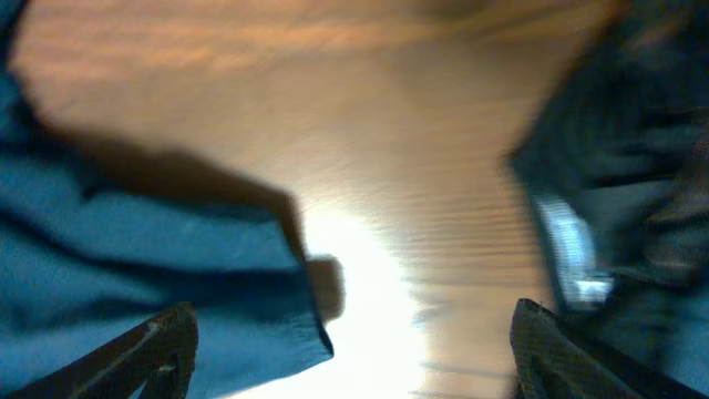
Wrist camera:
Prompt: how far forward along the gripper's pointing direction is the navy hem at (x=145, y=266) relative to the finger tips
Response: About 5.8 in.

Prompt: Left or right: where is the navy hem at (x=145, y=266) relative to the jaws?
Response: Hmm, left.

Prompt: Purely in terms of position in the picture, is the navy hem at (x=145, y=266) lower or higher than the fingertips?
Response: In the picture, the navy hem at (x=145, y=266) appears higher than the fingertips.

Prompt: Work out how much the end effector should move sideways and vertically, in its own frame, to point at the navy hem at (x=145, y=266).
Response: Go 6.1 in left and 3.4 in down.

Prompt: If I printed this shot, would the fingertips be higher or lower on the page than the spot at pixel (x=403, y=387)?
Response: The fingertips are higher in the shot.

